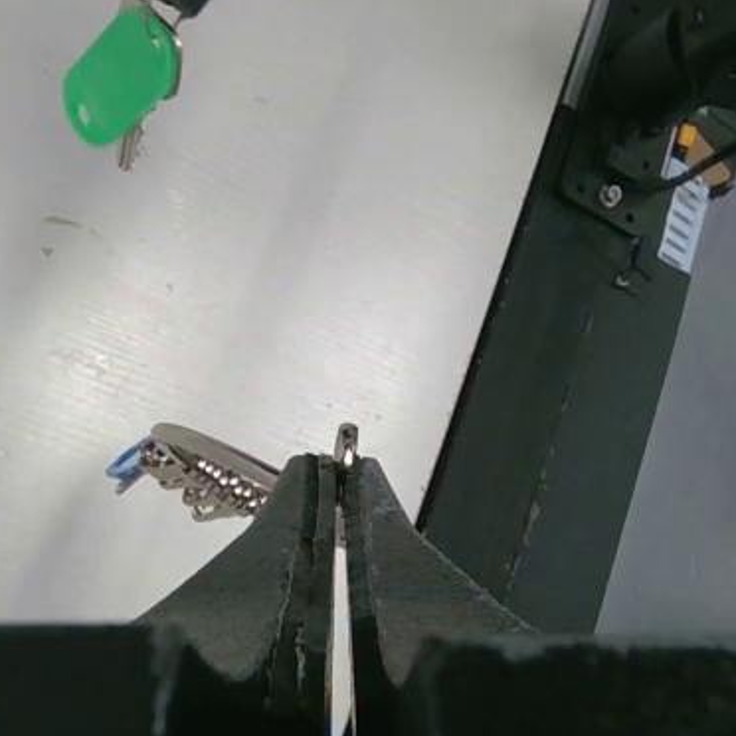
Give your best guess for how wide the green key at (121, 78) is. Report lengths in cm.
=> 2.2 centimeters.
